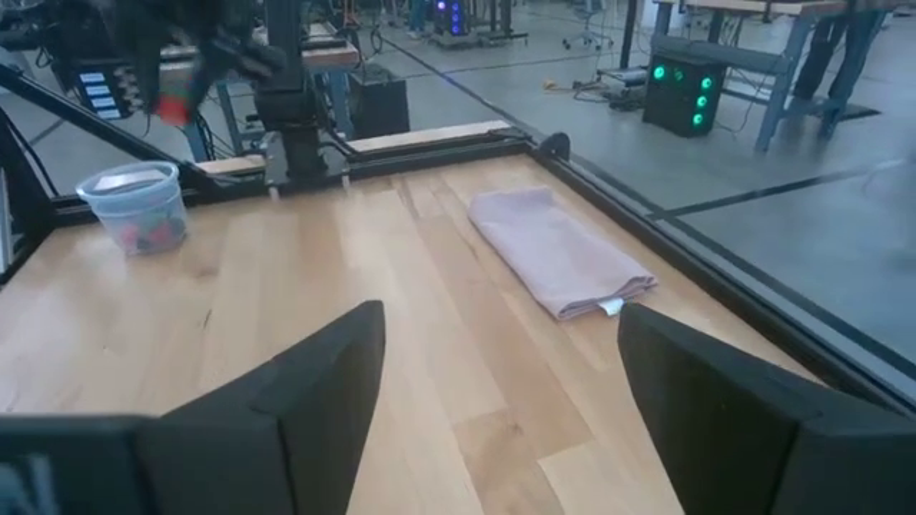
Estimate how far the cloth located at (577, 272) sits to the left or right of the gripper tips. Give it in cm. Digits only. Positive means left.
-11.3

How much approach distance remains between the fingertips and the cloth located at (577, 272) (cm)? Digits only.
34.2

